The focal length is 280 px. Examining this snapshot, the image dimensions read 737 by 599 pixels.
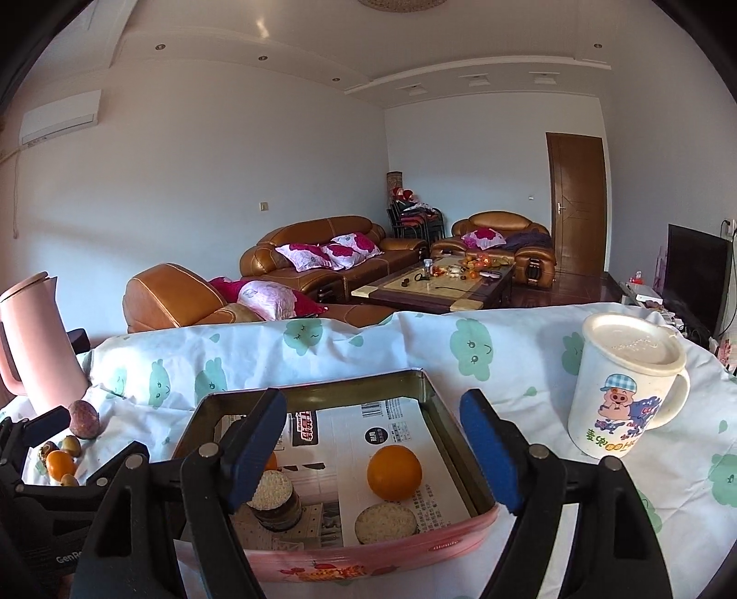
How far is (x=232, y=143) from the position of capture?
7.029 feet

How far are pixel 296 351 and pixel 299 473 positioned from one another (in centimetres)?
12.4

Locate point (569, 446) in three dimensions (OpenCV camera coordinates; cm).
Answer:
(16.6, 10.8, 17.6)

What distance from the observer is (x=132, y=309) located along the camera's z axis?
1250 mm

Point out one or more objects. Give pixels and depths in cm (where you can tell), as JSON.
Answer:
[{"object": "box", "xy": [322, 391], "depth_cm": 23.5}, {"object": "lidded white cartoon mug", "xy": [621, 382]}]

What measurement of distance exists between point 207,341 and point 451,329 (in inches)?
10.83

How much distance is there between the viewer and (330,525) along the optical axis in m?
0.145

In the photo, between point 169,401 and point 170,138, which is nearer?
point 169,401

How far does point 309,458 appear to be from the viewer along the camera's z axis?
8.04 inches

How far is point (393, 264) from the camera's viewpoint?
295.1 cm

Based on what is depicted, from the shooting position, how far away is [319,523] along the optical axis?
147 millimetres

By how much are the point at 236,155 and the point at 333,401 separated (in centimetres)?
289.3

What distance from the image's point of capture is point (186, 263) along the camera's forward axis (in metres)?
2.057

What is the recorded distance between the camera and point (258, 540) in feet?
0.429

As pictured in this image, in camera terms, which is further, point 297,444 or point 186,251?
point 186,251

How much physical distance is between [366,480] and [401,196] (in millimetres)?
4351

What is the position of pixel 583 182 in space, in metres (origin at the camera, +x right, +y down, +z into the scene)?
(3.048, -1.936, 2.860)
